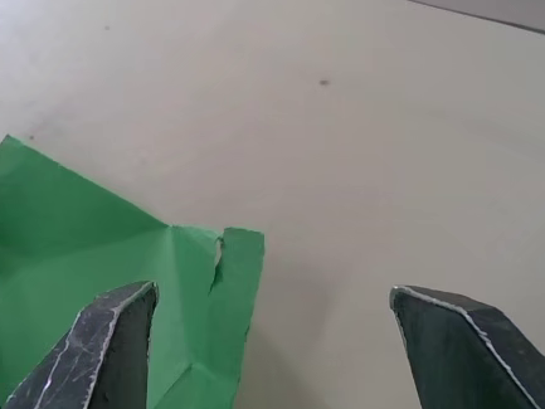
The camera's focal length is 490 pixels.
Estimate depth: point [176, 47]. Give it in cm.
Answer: 26.2 cm
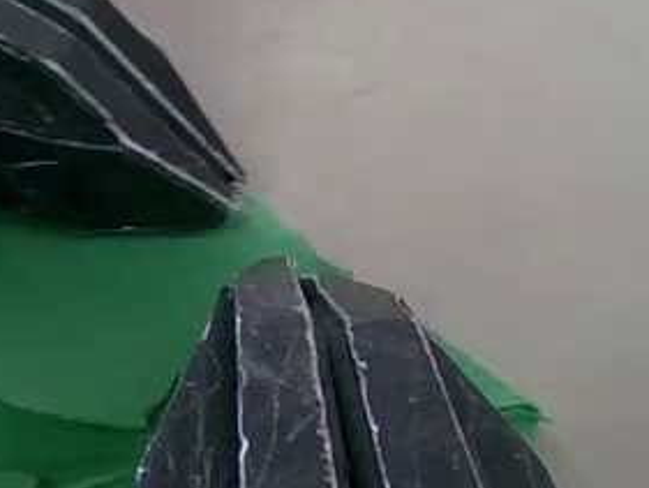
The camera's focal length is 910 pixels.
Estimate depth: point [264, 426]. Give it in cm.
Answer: 6.7 cm
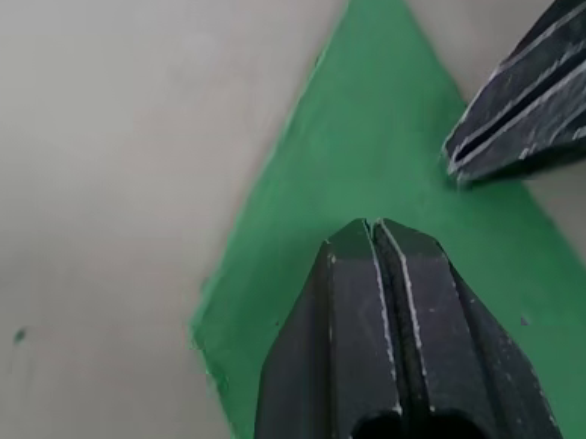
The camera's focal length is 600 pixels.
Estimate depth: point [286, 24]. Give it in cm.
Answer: 12.4 cm
